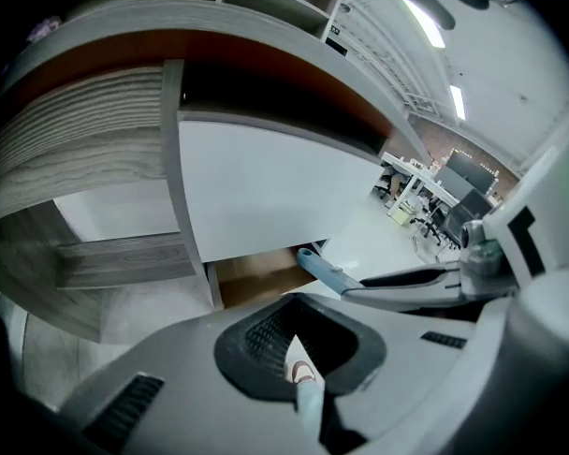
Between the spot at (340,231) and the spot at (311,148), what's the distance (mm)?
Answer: 147mm
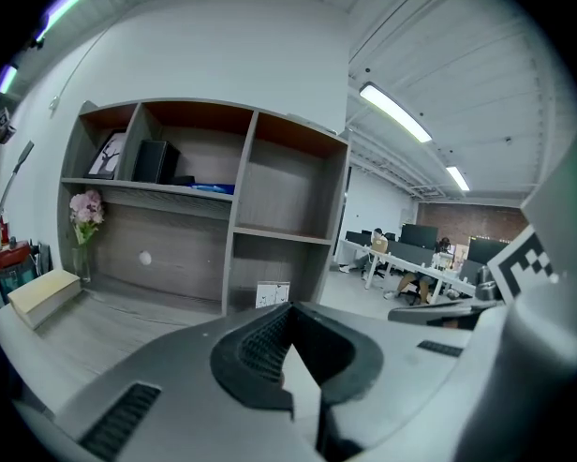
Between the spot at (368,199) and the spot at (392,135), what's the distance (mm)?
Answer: 1826mm
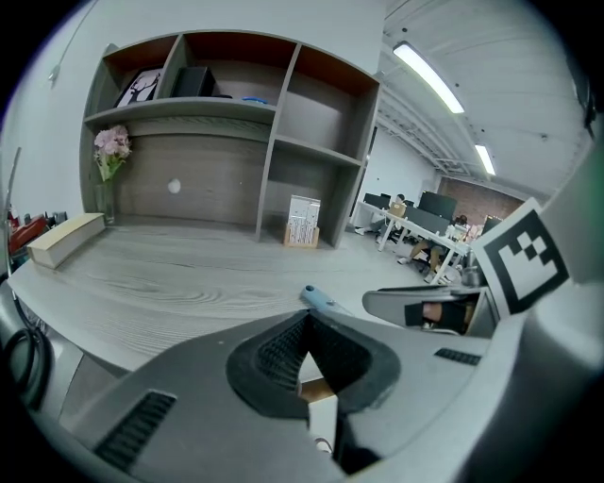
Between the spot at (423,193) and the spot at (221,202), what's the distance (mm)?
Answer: 2710mm
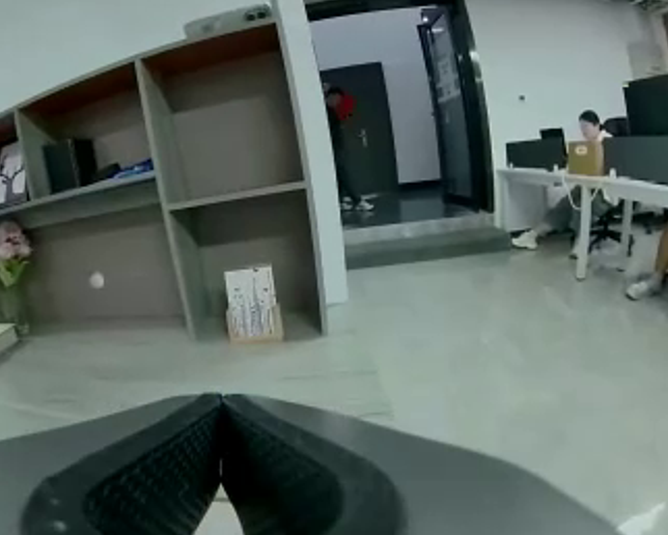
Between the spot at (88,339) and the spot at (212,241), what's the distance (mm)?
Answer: 373mm
